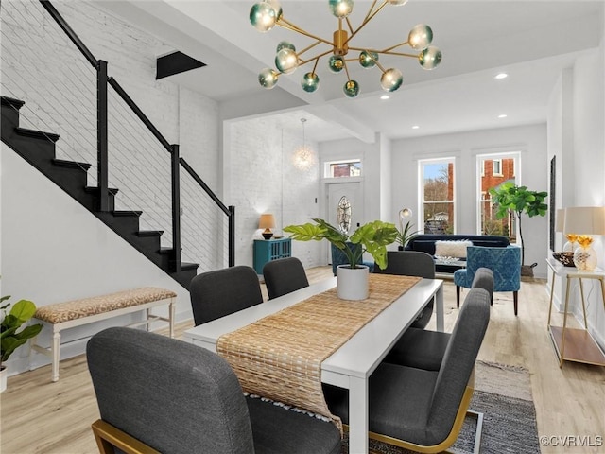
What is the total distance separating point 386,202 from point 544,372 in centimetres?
530

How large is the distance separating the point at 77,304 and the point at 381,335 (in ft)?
8.27

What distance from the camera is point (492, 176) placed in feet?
23.5

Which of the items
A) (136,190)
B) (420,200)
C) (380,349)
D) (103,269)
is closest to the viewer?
(380,349)

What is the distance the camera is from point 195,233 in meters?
4.79

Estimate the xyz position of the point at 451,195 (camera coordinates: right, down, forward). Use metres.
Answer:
(3.25, -0.69, 7.52)

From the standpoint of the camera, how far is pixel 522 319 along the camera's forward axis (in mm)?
3930

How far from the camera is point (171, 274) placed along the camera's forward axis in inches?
140

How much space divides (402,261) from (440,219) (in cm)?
538

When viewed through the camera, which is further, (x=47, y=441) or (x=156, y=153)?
(x=156, y=153)

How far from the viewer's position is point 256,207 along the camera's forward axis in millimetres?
6320

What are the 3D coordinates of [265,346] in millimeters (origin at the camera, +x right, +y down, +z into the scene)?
(-133, 425, 1223)

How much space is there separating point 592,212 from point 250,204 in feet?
15.5

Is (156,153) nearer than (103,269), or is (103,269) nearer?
(103,269)

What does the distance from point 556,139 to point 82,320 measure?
588 centimetres

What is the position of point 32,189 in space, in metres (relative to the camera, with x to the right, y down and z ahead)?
(-2.07, -0.29, 2.64)

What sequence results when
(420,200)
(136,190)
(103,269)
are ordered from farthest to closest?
(420,200)
(136,190)
(103,269)

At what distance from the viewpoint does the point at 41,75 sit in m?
3.11

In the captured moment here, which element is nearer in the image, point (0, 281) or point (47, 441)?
point (47, 441)

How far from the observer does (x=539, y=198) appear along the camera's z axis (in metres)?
6.06

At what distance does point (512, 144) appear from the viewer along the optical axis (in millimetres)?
6816

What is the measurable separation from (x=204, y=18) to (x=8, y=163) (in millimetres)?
1773

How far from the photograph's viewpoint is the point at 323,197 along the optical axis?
8539 mm
